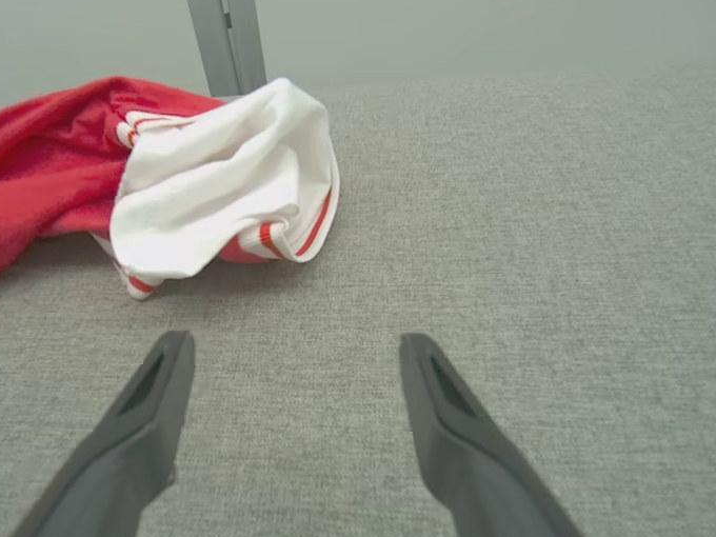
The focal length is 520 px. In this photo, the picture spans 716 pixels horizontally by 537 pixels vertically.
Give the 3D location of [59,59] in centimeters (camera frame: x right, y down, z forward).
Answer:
(-36.8, -26.1, 61.0)

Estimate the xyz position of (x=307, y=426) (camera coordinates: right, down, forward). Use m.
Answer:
(-0.014, 0.046, 0.148)

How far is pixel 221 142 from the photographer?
181mm

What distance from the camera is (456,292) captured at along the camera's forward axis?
0.188 metres

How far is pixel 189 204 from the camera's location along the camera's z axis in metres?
0.173

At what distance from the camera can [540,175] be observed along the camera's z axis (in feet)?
0.797

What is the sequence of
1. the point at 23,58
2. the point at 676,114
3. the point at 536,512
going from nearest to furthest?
the point at 536,512
the point at 676,114
the point at 23,58

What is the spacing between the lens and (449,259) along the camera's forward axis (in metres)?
0.201

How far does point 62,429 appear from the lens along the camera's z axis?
0.490 ft

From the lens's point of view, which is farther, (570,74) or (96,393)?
(570,74)

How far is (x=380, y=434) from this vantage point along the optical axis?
0.481ft

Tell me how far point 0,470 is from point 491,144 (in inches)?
9.66

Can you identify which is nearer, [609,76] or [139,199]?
[139,199]

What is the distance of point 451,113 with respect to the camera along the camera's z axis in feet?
0.991

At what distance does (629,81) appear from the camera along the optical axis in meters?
0.325

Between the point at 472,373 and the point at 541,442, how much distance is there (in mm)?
27

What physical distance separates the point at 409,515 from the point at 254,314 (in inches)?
3.38

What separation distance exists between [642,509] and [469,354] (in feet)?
0.191

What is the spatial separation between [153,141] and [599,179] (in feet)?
0.598

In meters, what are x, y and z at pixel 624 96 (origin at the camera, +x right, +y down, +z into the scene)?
(0.141, -0.092, 0.307)

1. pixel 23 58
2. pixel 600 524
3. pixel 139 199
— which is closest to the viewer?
pixel 600 524

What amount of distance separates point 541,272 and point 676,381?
5.3cm

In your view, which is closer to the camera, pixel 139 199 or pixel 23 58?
pixel 139 199
